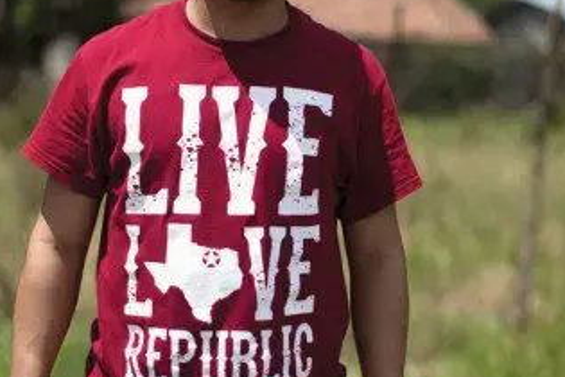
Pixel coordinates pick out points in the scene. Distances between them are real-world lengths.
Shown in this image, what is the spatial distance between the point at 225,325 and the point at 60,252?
0.29 meters

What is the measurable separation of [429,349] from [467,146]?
1067cm

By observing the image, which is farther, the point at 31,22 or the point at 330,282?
the point at 31,22

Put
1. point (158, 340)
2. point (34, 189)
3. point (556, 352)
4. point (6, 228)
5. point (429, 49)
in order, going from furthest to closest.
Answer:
point (429, 49) > point (6, 228) > point (34, 189) > point (556, 352) > point (158, 340)

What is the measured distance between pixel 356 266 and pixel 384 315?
9cm

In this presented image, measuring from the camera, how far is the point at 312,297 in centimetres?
164

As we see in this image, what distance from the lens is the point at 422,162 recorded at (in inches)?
540

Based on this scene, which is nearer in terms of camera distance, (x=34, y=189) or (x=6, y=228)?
(x=34, y=189)

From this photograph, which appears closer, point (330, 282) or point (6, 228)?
point (330, 282)

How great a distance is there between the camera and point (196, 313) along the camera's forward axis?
1.58 metres

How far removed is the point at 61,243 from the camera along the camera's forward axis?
1.70 meters

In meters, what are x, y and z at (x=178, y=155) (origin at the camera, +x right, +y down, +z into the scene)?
(-0.14, -0.04, 1.60)

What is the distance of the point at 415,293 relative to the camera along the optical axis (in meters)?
6.49

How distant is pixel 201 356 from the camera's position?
5.17 feet

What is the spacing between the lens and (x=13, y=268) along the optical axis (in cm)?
605

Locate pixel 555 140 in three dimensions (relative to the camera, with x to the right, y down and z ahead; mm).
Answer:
(3380, -581, 14942)

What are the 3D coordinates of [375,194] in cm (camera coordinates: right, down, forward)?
(14, 1, 174)

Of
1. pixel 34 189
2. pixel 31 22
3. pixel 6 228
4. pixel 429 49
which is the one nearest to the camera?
pixel 34 189

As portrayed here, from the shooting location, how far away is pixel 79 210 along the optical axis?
66.5 inches

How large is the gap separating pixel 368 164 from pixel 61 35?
30.9 feet

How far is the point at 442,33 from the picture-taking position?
109ft

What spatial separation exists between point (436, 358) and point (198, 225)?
3794mm

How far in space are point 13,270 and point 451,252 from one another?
9.41ft
